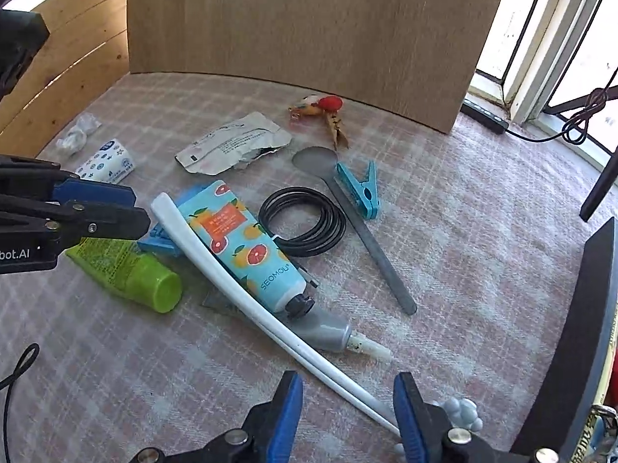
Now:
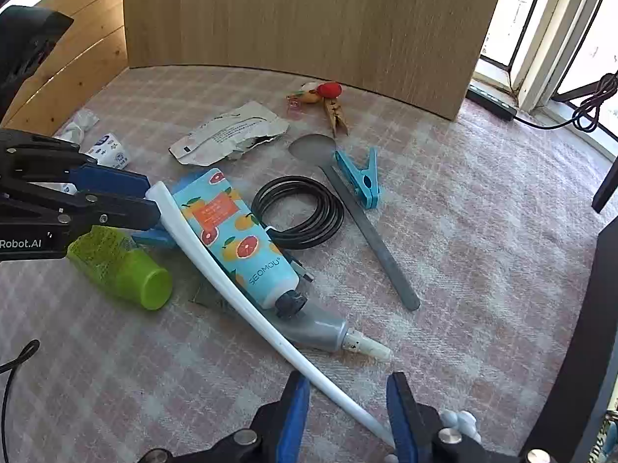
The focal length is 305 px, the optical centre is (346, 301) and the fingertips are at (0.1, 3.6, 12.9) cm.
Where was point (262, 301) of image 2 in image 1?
[273, 304]
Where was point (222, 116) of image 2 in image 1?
[227, 126]
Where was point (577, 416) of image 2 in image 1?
[564, 412]
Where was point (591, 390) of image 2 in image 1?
[577, 388]
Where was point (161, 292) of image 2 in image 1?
[171, 296]
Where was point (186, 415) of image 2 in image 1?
[197, 414]
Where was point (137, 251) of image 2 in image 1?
[146, 256]
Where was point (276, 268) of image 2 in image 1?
[286, 274]
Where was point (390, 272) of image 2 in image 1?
[389, 279]
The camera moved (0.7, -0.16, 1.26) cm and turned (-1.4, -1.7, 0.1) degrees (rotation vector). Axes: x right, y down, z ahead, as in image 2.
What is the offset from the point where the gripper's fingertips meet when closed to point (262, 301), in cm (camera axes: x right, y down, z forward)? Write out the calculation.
In image 1: (273, 304)
Lens distortion: small
Corrected for the turn = (273, 304) rotated by (1.4, 1.7, -0.1) degrees = (282, 297)
Disparity in x = 282 - 262 = 20 px
Pixels from centre = 282 - 346 = -64 px
Depth = (focal length · move right - pixels from centre · move ahead) / disparity = (305 · 0.7 - (-64) · 1.26) / 20 = (213.5 - (-80.64)) / 20 = 294.14 / 20 = 14.7 cm
Right of the camera = (x - centre x) · depth / focal length = (262 - 346) · 14.7 / 305 = -4.0 cm
Down from the camera = (y - centre y) · depth / focal length = (301 - 301) · 14.7 / 305 = 0.0 cm
Offset = (right, down, depth) - fingertips = (-4.0, 0.0, 14.7) - (0.1, 3.6, 12.9) = (-4.1, -3.6, 1.8) cm
Between the fingers? no
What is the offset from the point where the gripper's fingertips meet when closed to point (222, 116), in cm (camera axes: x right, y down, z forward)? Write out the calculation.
In image 1: (227, 126)
Lens distortion: too large to triangulate
Depth by eye ≈ 21.8 cm
Right of the camera ≈ -11.1 cm
Down from the camera ≈ -16.5 cm
Offset = (right, down, depth) - fingertips = (-11.1, -16.5, 21.8) - (0.1, 3.6, 12.9) = (-11.2, -20.1, 8.9) cm
Between the fingers? no
